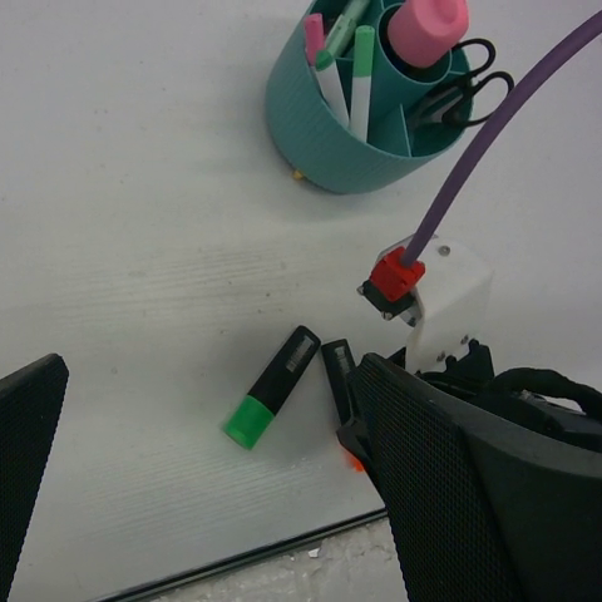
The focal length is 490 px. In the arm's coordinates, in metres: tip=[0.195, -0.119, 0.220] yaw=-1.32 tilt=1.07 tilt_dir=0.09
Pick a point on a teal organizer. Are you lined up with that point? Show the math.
Teal organizer: at (326, 144)
Spot straight below the gripper: (128, 398)
Offset right in the image ≈ 0.125 m
Offset up in the image ≈ 0.182 m
Image right, in the arm's axes = (cos(yaw), sin(yaw)) = (cos(-1.32), sin(-1.32)) = (0.248, -0.969)
Image up, in the arm's axes = (-sin(yaw), cos(yaw)) = (0.969, 0.248)
Move = offset right × image right + offset up × image up = 0.125 × (0.248, -0.969) + 0.182 × (0.969, 0.248) = (0.207, -0.076) m
Goal = tip + move = (0.195, -0.119) + (0.207, -0.076) = (0.402, -0.195) m
Distance to move = √(0.207² + (-0.076)²) = 0.221 m
Lined up (within 0.02 m)? 0.221 ≥ 0.02, so no
